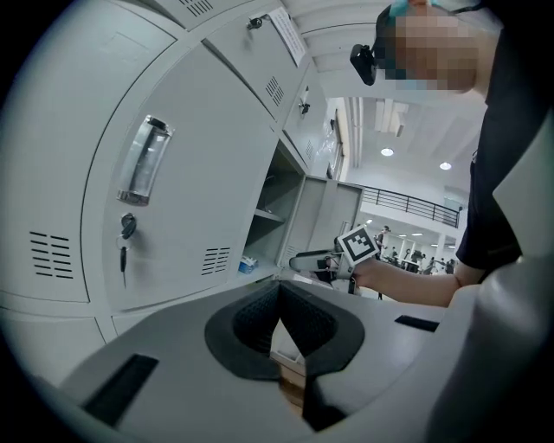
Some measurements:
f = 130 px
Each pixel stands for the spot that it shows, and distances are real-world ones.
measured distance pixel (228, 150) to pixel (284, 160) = 28.3 cm.
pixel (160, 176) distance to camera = 13.4 cm.
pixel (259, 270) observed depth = 46.8 cm.
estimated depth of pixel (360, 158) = 482.4 cm.
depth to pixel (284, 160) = 46.0 cm.
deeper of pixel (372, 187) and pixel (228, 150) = Pixel (372, 187).
